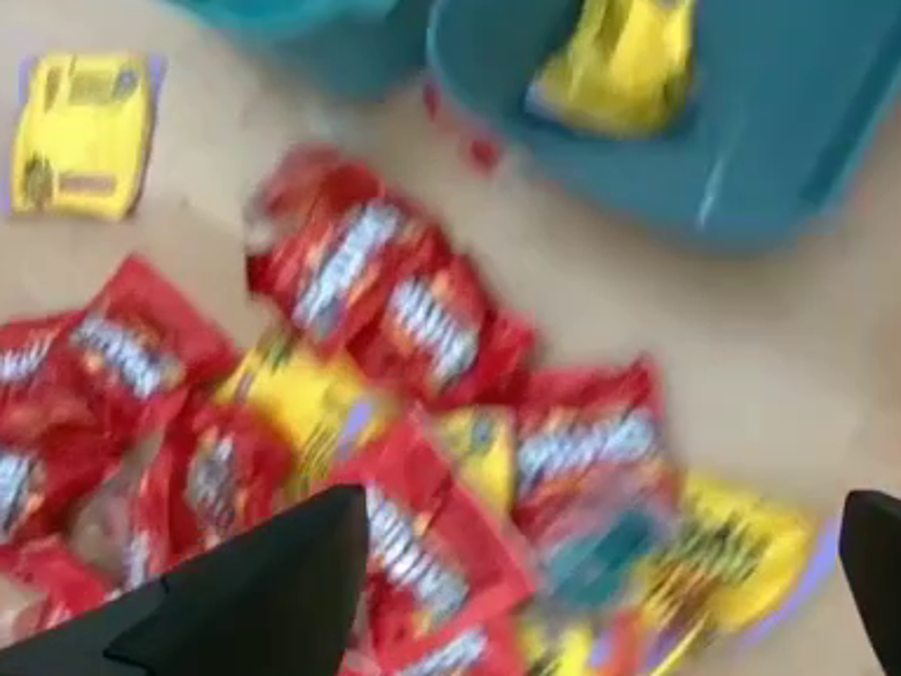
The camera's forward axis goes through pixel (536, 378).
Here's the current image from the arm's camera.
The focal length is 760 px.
1. vector from the fingertips to the yellow packet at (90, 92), camera axes (x right, y up, z backward), in cm?
[-22.7, 15.8, -25.3]
